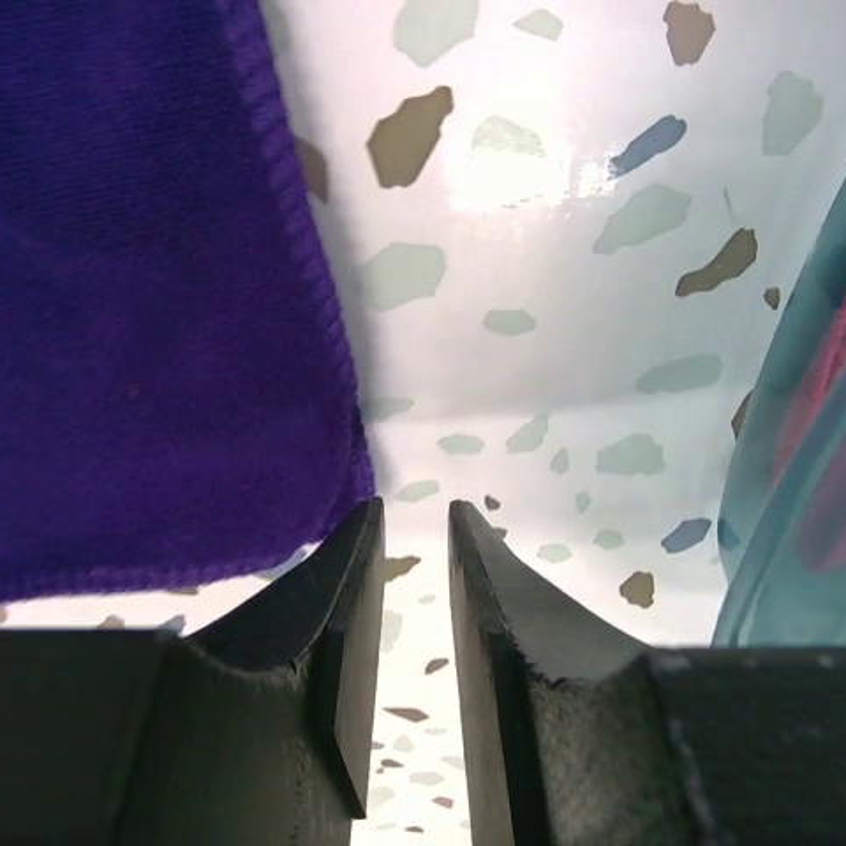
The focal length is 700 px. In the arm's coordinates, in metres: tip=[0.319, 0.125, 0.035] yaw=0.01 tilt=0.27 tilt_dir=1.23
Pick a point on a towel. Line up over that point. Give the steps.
Towel: pixel (99, 379)
Going straight down, the gripper lands at: (404, 438)
Gap right in the image ~ -0.066 m
Gap up in the image ~ 0.025 m
Image right, in the arm's axes = (cos(yaw), sin(yaw)) = (cos(0.01), sin(0.01)) = (1.000, 0.010)
Image up, in the arm's axes = (-sin(yaw), cos(yaw)) = (-0.010, 1.000)
Move = gap right * image right + gap up * image up = -0.066 * (1.000, 0.010) + 0.025 * (-0.010, 1.000) = (-0.066, 0.024) m
Target = tip + move = (0.319, 0.125) + (-0.066, 0.024) = (0.253, 0.149) m
Length of the move = sqrt((-0.066)**2 + 0.024**2) = 0.070 m
Lined up already (within 0.02 m)? 0.070 >= 0.02, so no
